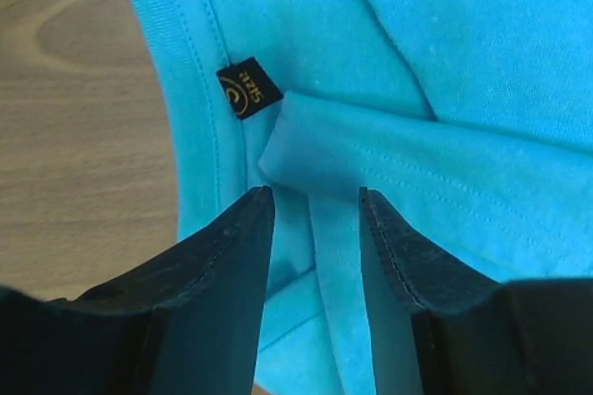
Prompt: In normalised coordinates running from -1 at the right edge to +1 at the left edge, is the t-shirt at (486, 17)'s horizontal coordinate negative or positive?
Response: negative

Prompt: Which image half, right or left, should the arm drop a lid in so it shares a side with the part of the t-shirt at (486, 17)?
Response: right

